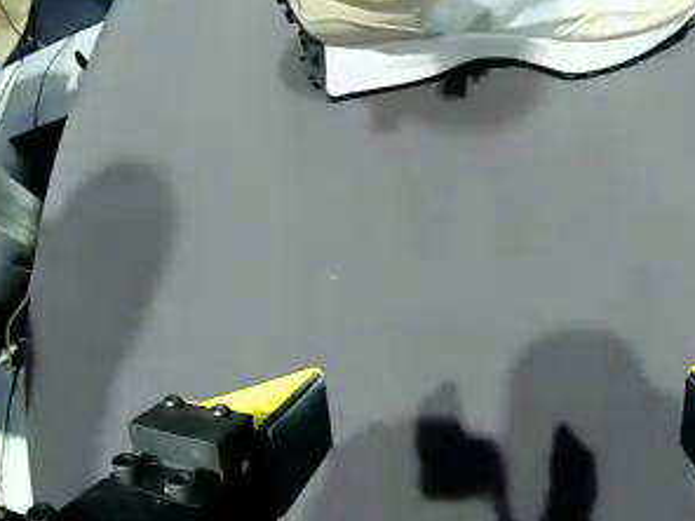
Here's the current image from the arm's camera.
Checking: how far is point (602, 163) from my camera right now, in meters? approx. 0.252 m
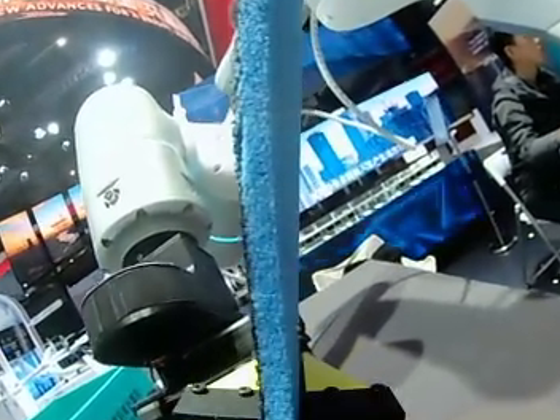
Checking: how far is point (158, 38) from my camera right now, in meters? approx. 4.523 m
